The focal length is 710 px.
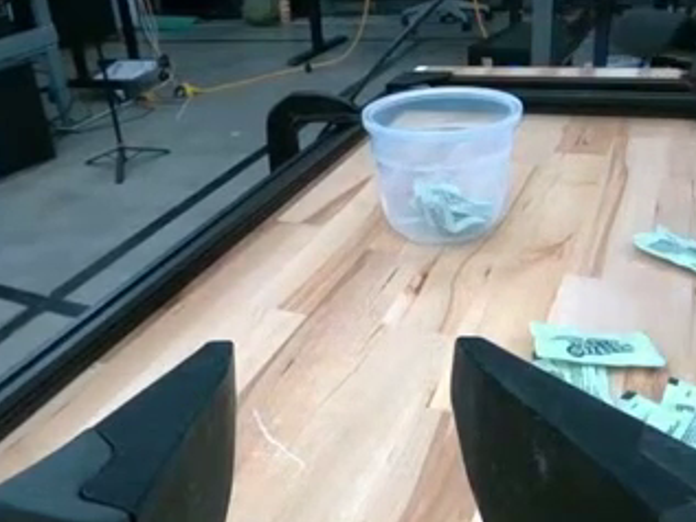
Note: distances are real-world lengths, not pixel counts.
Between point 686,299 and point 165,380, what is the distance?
388 millimetres

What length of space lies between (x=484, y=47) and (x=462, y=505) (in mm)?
2396

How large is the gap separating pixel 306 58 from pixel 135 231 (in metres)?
2.216

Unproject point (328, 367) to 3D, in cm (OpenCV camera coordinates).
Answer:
(-1.1, 5.6, 37.8)

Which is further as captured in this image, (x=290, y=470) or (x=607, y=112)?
(x=607, y=112)

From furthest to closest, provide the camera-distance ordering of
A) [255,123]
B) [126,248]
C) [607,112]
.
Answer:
[255,123] → [126,248] → [607,112]

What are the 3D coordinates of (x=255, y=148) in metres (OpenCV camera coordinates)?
(-0.421, -0.510, 3.176)

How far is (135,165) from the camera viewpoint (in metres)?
3.108

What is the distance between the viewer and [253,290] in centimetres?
45.6

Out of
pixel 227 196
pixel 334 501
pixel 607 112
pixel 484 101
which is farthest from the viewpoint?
pixel 227 196

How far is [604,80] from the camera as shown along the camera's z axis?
2.467ft

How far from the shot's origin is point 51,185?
9.755ft

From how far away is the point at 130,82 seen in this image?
3.806m

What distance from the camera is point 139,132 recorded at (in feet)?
11.568

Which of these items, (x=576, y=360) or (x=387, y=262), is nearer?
(x=576, y=360)

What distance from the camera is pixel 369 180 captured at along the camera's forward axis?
0.610 meters

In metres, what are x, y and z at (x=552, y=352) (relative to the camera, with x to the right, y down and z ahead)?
(0.102, 0.046, 0.372)

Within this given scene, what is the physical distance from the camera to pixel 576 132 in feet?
2.204

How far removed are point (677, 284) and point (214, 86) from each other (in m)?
3.931

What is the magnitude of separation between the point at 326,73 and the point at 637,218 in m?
3.607

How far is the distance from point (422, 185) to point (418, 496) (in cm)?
22.5

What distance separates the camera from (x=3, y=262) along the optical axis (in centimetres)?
234.3

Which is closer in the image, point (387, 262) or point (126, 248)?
point (387, 262)
